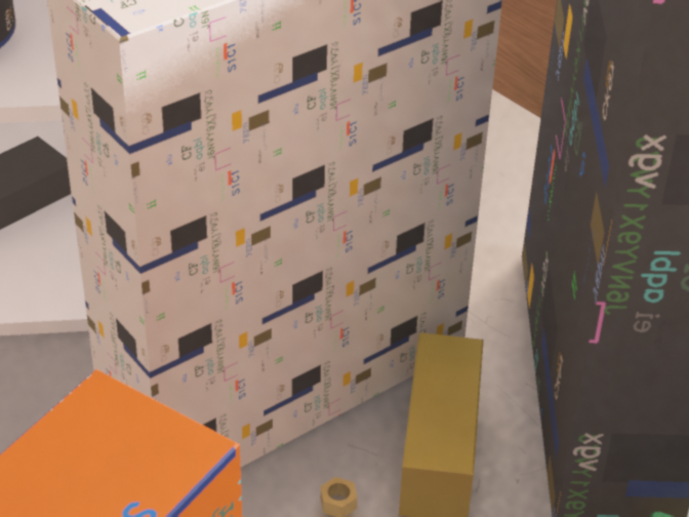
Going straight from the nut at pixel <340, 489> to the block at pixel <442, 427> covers 57 mm.
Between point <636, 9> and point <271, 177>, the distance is 165 mm.
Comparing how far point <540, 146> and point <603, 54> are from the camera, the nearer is point <603, 54>.
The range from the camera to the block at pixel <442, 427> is 664 mm.
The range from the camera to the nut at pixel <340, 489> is 675 mm.
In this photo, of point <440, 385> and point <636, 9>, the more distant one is point <440, 385>.
